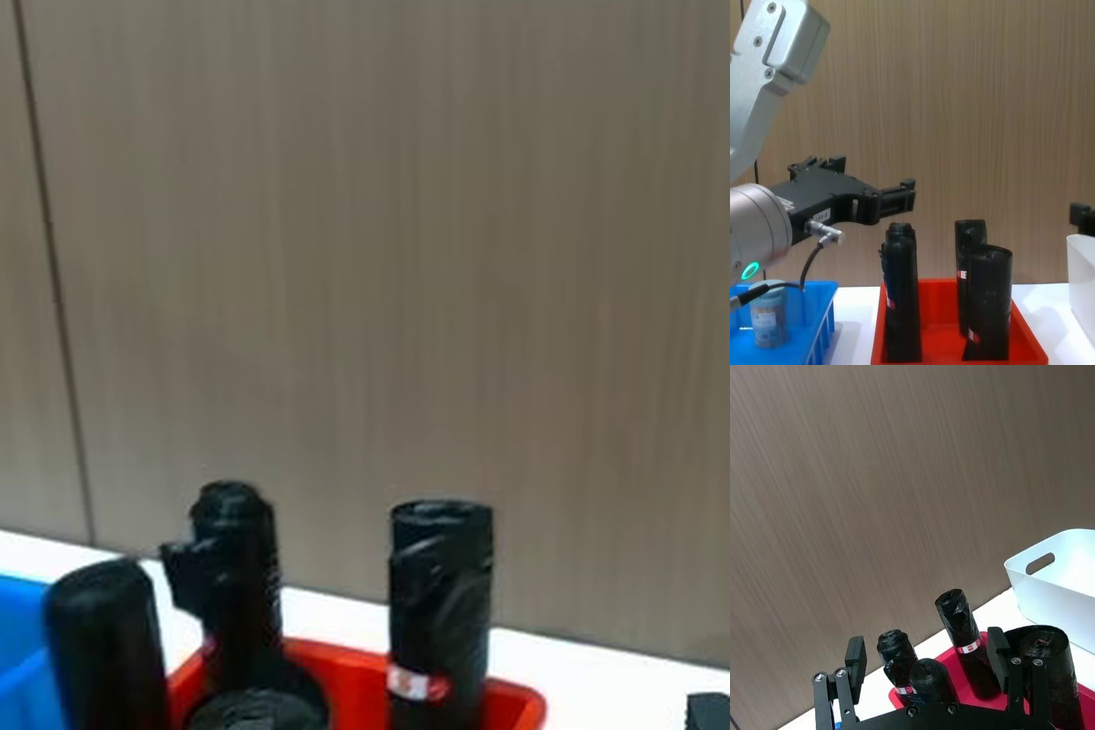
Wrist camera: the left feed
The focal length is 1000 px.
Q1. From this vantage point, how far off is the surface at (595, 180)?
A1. Estimated at 0.538 meters.

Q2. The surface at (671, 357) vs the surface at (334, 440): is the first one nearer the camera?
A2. yes

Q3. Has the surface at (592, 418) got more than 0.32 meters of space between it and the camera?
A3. yes

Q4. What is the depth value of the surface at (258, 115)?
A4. 0.613 meters or so.

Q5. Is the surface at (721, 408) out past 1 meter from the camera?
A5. no

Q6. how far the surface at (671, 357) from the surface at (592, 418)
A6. Looks like 0.060 meters.

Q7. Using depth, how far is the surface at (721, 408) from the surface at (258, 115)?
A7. Around 0.322 meters.

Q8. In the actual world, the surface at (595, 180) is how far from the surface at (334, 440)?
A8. Roughly 0.238 meters in a straight line.

